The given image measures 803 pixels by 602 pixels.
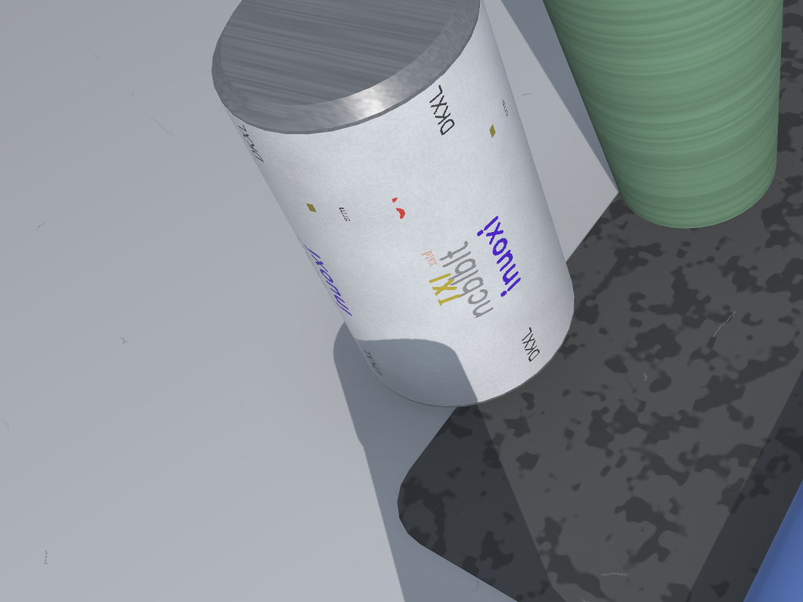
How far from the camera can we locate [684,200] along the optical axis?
0.365m

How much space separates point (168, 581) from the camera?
35.6 cm

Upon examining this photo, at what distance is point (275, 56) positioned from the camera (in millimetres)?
285

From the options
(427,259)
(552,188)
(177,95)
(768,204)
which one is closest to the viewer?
(427,259)

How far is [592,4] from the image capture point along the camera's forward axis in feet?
1.003

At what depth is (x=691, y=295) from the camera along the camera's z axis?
14.22 inches

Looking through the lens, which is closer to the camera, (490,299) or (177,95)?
(490,299)

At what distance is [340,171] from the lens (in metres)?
0.282

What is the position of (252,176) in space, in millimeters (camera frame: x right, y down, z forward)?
(-54, -45, 450)

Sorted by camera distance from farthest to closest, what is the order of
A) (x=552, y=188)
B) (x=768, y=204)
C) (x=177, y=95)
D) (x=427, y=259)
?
1. (x=177, y=95)
2. (x=552, y=188)
3. (x=768, y=204)
4. (x=427, y=259)

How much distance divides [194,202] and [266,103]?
7.10 inches

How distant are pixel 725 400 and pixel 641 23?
0.104m

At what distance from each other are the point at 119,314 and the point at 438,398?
132 millimetres

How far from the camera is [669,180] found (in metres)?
0.358

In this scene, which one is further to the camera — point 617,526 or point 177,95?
point 177,95

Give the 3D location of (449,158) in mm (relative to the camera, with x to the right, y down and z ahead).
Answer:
(11, -33, 287)

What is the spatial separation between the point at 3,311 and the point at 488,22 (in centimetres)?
23.5

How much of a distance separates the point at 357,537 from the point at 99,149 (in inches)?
8.50

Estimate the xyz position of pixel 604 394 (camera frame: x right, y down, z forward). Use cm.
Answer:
(5.7, 2.6, 35.0)

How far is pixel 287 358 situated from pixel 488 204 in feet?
0.373

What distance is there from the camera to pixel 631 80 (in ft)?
1.065

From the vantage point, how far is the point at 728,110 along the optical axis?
1.098 feet

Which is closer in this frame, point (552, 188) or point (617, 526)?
point (617, 526)
